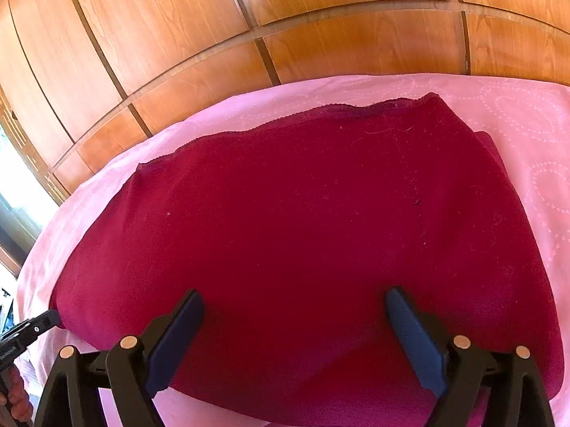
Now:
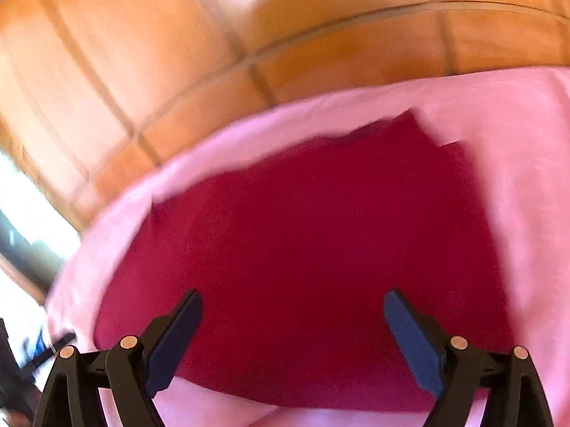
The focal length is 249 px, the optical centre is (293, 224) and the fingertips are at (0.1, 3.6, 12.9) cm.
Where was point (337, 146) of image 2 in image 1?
[353, 119]
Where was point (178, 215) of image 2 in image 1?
[161, 182]
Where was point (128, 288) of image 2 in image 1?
[99, 260]
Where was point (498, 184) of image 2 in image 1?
[520, 180]
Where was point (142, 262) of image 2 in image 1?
[117, 231]
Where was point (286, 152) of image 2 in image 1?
[292, 122]
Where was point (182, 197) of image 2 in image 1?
[169, 162]
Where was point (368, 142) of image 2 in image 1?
[388, 118]
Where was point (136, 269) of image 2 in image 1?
[110, 239]
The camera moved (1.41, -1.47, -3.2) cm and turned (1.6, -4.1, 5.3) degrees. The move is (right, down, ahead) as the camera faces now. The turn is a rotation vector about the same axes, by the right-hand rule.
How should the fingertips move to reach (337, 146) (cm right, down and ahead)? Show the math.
In image 1: (353, 119)
Lens distortion: too large to triangulate
Depth ≈ 24.5 cm
Right of the camera ≈ 4.6 cm
Down from the camera ≈ -8.0 cm
From the fingertips = (right, down, depth) - fingertips = (4.6, -8.0, 24.5) - (0.1, 3.6, 12.9) = (4.5, -11.6, 11.6) cm
Is that point where the fingertips would close? no
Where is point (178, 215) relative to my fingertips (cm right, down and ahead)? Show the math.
In image 1: (161, 182)
Lens distortion: too large to triangulate
Depth ≈ 30.5 cm
Right of the camera ≈ -15.2 cm
Down from the camera ≈ -1.2 cm
From the fingertips = (right, down, depth) - fingertips = (-15.2, -1.2, 30.5) - (0.1, 3.6, 12.9) = (-15.3, -4.8, 17.6) cm
Is that point where the fingertips would close? no
